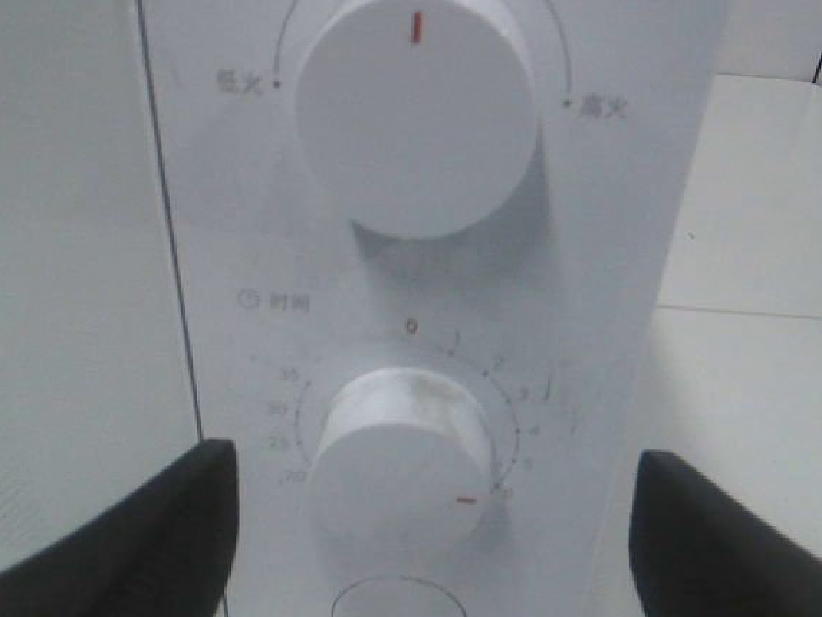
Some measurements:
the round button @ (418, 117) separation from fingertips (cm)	6.8
